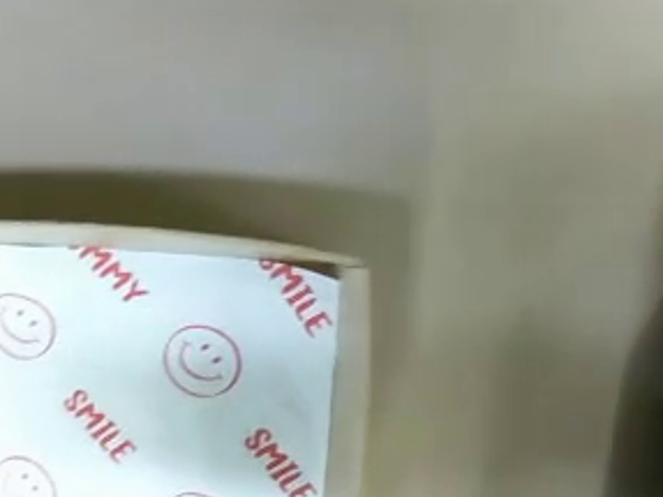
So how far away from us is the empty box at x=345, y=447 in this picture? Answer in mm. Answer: 181
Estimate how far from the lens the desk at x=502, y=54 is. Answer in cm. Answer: 16.8
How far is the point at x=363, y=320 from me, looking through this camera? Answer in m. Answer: 0.177
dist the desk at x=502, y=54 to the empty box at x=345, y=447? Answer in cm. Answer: 9.1
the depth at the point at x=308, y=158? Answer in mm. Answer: 176
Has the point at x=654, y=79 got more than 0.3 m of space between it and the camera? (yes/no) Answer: No.
